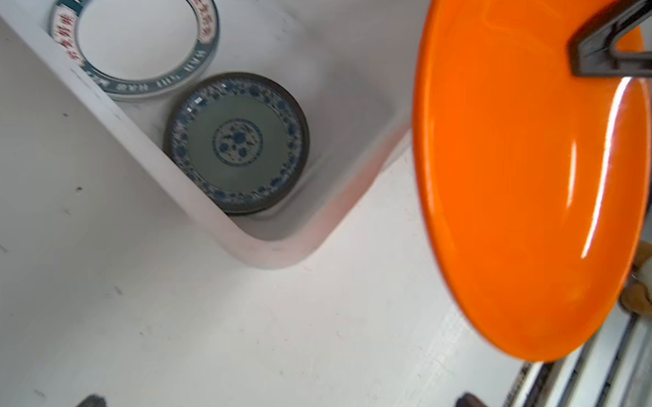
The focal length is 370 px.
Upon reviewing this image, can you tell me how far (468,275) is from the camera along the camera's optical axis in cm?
12.0

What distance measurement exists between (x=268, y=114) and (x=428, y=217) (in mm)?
328

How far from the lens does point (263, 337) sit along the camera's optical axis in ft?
1.138

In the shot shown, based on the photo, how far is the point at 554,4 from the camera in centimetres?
16.3

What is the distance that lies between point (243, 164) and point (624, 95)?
0.972 feet

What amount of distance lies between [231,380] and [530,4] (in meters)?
0.328

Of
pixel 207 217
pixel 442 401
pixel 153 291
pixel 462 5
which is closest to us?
pixel 462 5

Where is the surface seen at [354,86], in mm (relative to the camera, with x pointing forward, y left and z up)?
(457, -32, 133)

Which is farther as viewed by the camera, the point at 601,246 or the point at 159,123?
the point at 159,123

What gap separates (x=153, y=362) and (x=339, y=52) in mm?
385

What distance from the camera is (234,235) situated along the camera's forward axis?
0.224 metres

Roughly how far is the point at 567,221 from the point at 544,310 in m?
0.048

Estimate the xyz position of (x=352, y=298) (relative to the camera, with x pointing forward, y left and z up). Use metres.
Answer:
(0.377, -0.023, -0.088)

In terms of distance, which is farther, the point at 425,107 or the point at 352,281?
the point at 352,281

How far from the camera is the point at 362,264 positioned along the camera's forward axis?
0.391 meters

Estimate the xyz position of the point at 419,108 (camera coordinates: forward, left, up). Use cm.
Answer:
(10.3, -2.4, 2.4)

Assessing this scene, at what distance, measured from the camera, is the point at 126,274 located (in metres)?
0.336

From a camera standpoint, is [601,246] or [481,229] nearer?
[481,229]

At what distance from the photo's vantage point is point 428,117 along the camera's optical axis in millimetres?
103

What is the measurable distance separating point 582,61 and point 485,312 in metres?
0.116

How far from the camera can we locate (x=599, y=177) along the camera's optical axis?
19.1cm

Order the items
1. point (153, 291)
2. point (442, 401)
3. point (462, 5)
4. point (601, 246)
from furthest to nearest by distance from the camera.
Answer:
point (442, 401)
point (153, 291)
point (601, 246)
point (462, 5)

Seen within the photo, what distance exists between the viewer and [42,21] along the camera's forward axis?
1.187ft
